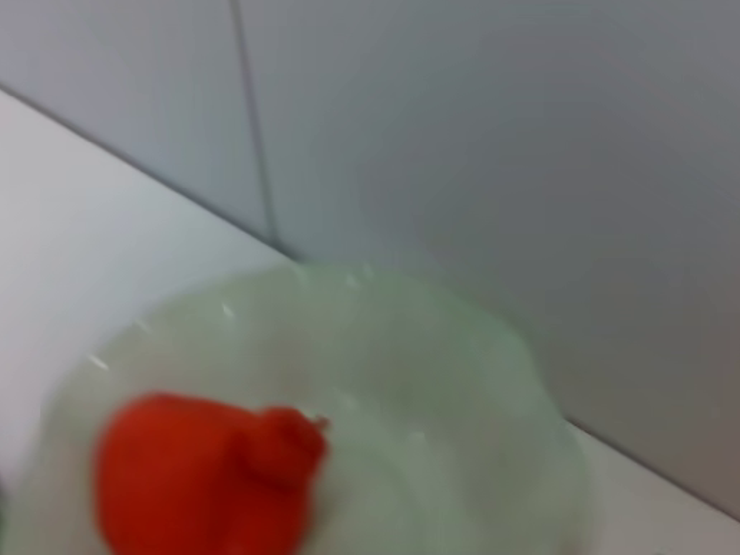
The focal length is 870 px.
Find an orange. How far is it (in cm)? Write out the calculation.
Position in the image: (208, 476)
Edge pixels: (96, 473), (316, 473)
Size in pixels = 316 - 96 = 220 px
Physical size ≈ 8.0 cm
Depth = focal length · physical size / size in pixels = 870 · 8.0 / 220 = 31.6 cm
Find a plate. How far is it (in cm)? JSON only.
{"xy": [422, 369], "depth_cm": 39.5}
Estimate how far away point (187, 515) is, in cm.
31.1
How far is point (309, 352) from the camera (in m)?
0.408
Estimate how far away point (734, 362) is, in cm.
32.5
